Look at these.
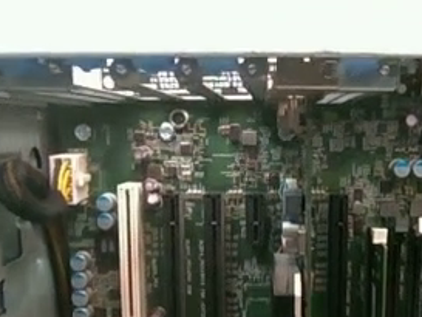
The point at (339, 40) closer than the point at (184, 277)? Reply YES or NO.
YES
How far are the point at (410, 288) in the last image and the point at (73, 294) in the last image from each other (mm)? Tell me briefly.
Best guess: 171 mm.
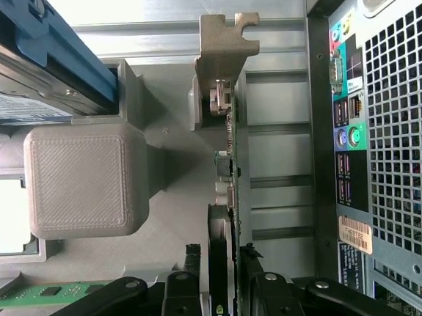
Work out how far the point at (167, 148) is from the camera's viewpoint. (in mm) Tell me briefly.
211 mm.
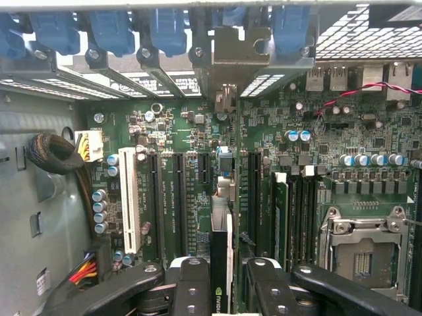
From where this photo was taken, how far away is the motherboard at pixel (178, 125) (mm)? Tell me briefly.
About 212 mm.
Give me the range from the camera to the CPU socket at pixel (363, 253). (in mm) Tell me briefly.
The CPU socket at pixel (363, 253) sits about 222 mm away.
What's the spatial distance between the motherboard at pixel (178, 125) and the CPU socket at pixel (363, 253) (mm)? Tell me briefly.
192 mm or so.
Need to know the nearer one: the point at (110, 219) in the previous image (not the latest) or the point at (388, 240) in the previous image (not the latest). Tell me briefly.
Looks like the point at (110, 219) in the previous image (not the latest).
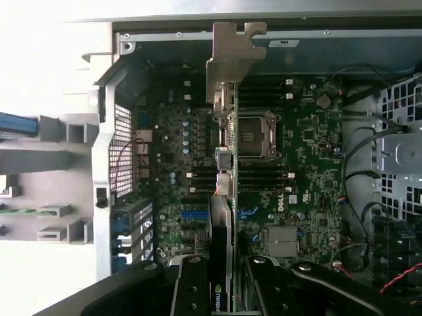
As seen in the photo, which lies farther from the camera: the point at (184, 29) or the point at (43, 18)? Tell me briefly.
Probably the point at (43, 18).
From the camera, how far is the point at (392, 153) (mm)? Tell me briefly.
Maybe 307 mm.
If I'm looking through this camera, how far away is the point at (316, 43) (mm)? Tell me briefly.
Close to 276 mm.
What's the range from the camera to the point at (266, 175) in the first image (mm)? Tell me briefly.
I'd estimate 303 mm.
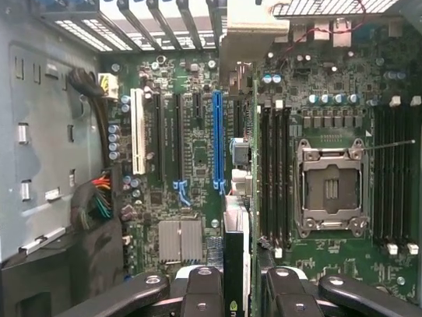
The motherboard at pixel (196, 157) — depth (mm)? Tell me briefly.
320 mm, roughly.
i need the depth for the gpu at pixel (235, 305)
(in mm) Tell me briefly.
That's 116 mm.
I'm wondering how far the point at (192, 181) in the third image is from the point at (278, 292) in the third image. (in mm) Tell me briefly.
Somewhere around 143 mm.
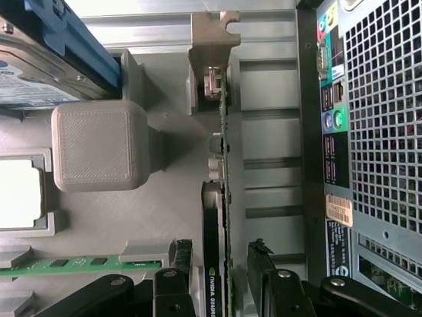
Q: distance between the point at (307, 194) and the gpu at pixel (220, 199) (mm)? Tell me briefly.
It comes to 98 mm.
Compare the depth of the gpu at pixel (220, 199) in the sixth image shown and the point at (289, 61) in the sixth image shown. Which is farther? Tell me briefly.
I'd go with the point at (289, 61) in the sixth image shown.
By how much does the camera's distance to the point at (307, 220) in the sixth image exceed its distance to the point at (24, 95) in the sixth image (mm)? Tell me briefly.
My estimate is 58 mm.
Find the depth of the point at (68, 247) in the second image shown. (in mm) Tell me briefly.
It's 204 mm away.
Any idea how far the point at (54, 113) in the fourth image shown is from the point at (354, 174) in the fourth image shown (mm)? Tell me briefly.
About 481 mm.
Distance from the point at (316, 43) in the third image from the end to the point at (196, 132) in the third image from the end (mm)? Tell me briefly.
Close to 196 mm.
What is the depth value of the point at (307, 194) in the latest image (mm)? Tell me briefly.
I'd say 231 mm.
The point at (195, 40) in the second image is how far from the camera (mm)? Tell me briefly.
That's 219 mm.
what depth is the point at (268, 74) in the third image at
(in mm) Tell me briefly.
Approximately 113 mm.
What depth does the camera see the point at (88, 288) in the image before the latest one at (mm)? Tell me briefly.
That's 241 mm.
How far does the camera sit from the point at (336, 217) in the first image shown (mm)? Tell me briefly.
295 mm.
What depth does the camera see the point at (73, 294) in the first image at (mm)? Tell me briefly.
The point at (73, 294) in the first image sits about 313 mm away.
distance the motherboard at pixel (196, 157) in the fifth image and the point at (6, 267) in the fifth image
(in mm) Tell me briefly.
Straight line: 183 mm.
